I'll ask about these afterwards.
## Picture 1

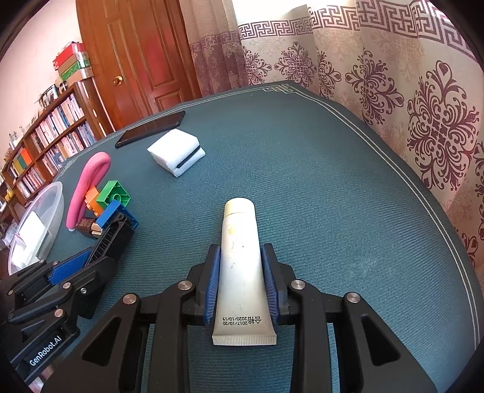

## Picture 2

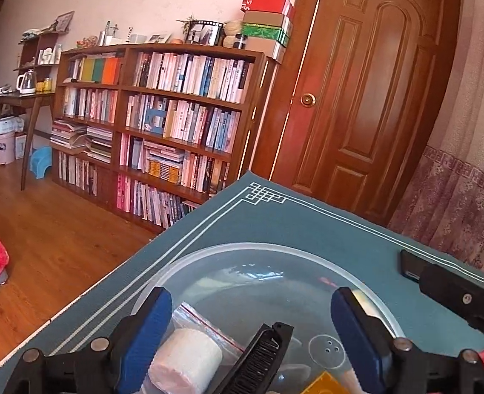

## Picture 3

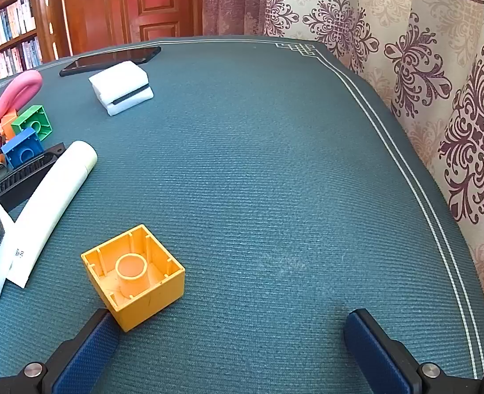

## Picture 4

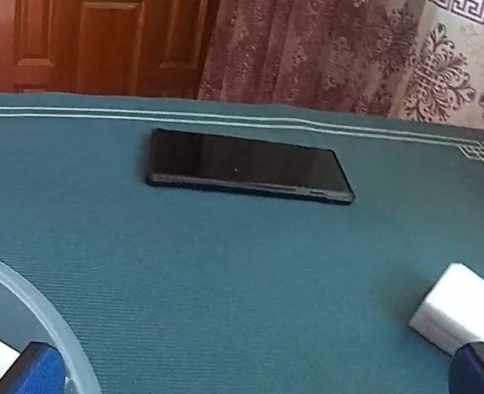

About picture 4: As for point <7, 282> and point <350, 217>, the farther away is point <350, 217>.
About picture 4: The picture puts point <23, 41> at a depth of 43 in.
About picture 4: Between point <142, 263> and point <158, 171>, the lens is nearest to point <142, 263>.
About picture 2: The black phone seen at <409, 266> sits 13 in from the camera.
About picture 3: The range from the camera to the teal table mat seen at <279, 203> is 6 in.
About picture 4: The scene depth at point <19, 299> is 7 in.
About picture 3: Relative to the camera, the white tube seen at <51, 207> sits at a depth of 5 in.
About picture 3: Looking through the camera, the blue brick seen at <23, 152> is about 6 in away.
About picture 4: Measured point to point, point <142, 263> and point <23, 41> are 43 in apart.
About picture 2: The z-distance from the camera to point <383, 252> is 15 in.
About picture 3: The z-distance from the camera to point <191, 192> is 6 in.
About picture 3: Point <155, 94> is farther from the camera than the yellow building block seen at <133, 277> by 6 in.
